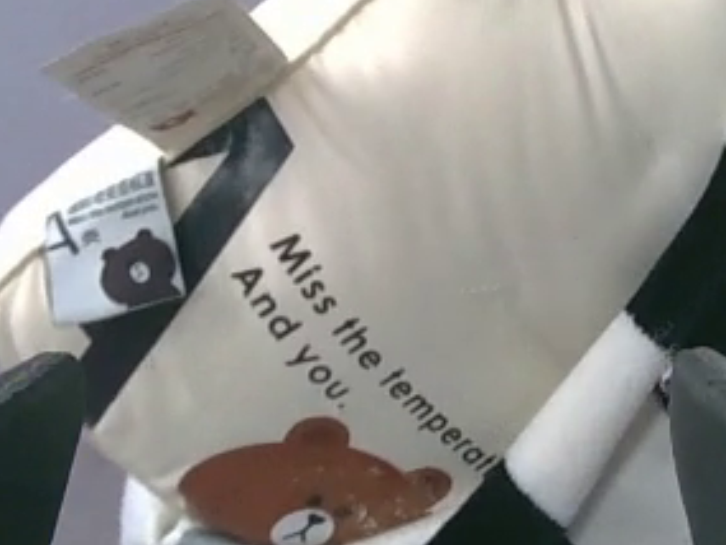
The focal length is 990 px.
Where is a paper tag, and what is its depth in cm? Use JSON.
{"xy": [166, 67], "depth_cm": 25.5}
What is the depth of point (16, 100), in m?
0.736
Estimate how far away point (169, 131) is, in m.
0.280
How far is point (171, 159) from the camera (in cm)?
29.5
